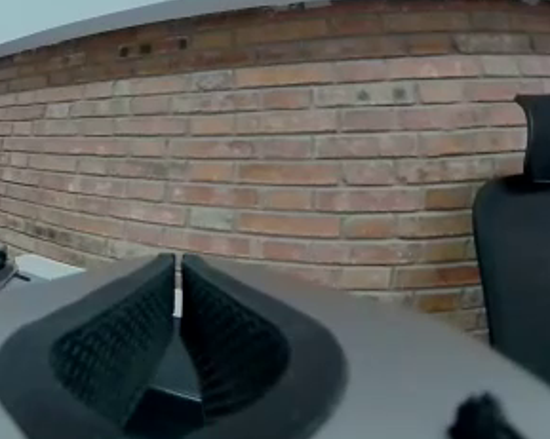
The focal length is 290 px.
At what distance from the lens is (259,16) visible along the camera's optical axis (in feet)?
1.994

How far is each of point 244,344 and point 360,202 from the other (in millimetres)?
639

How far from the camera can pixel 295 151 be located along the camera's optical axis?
672mm

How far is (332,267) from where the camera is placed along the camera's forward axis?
719 millimetres

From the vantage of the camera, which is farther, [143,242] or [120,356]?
[143,242]

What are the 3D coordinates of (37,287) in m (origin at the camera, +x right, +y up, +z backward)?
(-0.064, -0.025, -0.067)

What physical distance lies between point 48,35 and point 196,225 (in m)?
0.725

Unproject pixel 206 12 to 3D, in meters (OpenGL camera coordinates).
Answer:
(-0.141, 0.498, -0.563)

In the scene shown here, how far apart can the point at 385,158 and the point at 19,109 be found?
117.0 cm

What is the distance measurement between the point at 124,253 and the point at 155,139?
338mm

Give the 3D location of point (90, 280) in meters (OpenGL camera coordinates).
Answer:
(-0.055, -0.023, -0.081)

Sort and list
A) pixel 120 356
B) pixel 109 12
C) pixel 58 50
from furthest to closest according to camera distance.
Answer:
pixel 58 50
pixel 109 12
pixel 120 356

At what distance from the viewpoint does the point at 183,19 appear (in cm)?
61.8

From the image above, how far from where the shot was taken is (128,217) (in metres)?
0.737

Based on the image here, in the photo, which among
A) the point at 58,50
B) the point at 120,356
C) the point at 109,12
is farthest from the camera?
the point at 58,50

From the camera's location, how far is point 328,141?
26.13 inches

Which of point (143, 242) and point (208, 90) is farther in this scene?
point (143, 242)

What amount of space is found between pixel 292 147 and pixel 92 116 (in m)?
0.585

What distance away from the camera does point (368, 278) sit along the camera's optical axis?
0.719 m

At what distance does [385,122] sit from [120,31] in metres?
0.755

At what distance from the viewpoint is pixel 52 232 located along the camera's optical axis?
2.542ft

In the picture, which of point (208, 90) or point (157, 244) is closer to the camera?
point (208, 90)

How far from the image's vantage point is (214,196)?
2.316 ft
